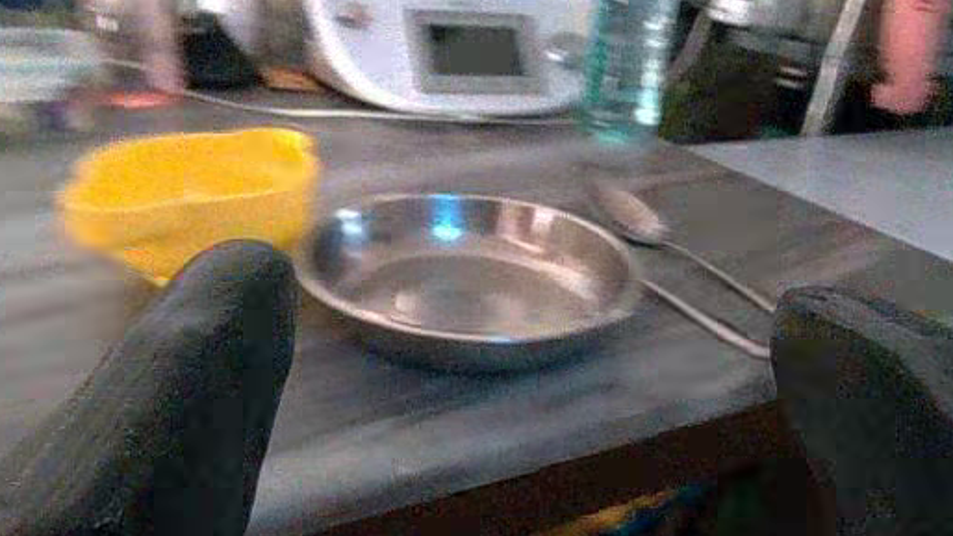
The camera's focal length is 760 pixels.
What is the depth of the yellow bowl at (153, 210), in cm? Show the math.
Actual size ≈ 10.5 cm
Opposite edges: (65, 224), (314, 186)
Apparent size = √((314 - 65)² + (224 - 186)²) = 252 px
Depth = focal length · actual size / apparent size = 760 · 10.5 / 252 = 31.7 cm
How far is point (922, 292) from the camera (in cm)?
43.6
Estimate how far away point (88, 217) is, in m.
0.300
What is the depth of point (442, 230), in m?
0.406
